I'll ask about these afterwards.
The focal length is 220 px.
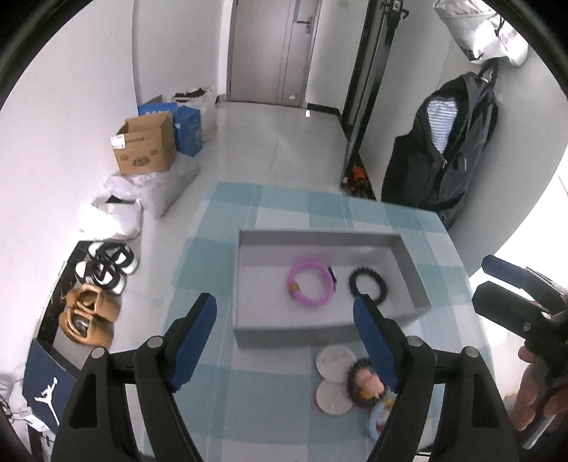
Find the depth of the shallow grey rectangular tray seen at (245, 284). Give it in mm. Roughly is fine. 229
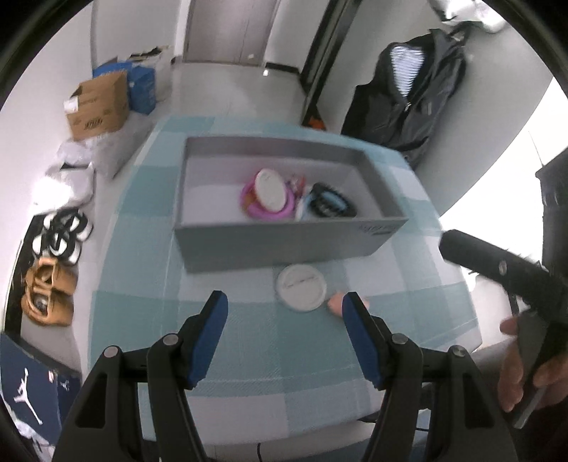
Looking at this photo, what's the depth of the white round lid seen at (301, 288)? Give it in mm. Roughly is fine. 172
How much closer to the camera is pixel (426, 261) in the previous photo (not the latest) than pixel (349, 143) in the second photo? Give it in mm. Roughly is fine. 49
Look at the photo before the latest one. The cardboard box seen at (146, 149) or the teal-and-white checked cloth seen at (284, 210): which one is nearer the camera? teal-and-white checked cloth
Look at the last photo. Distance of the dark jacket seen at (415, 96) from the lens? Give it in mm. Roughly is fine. 319
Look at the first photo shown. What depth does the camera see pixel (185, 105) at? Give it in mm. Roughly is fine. 990
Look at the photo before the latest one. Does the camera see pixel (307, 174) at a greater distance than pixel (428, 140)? Yes
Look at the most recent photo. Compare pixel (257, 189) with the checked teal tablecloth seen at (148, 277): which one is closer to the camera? checked teal tablecloth seen at (148, 277)
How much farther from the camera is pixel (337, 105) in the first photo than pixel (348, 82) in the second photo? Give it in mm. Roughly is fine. 1147
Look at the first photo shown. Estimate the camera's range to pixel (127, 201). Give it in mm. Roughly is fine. 786
